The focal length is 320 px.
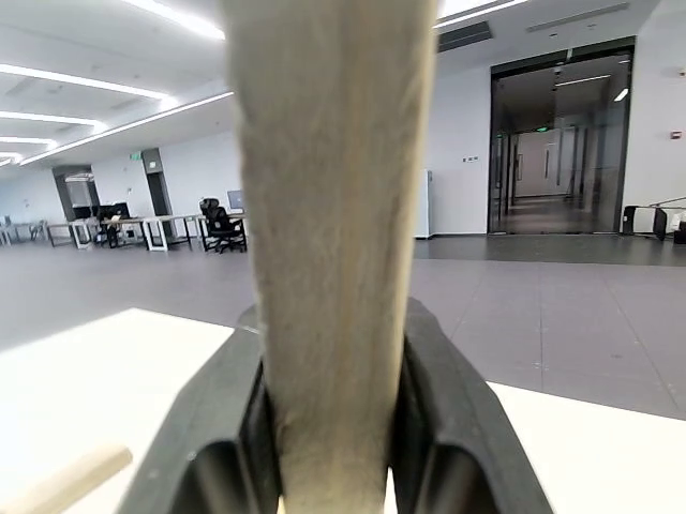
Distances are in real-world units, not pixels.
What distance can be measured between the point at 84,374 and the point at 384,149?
638 mm

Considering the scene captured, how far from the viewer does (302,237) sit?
0.053 meters

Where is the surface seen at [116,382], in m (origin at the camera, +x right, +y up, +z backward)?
(-0.333, -0.158, -0.480)

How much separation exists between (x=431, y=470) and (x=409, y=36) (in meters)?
0.067

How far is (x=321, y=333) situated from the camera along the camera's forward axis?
0.180 ft

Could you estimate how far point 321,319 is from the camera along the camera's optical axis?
54 mm

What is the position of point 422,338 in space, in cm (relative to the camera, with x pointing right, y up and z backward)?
(1.6, -1.3, -6.6)

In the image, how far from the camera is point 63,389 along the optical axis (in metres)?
0.473

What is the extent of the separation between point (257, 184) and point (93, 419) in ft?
1.630

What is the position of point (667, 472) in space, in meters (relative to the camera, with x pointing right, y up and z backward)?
(0.273, -0.165, -0.264)

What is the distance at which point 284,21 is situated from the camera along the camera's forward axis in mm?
46

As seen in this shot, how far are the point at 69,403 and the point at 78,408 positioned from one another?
0.087 ft

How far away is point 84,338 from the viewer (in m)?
0.639

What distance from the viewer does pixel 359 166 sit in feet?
0.169

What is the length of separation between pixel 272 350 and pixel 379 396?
0.021m

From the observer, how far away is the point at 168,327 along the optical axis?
25.73 inches

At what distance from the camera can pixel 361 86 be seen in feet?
0.160

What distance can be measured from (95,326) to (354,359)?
2.740ft
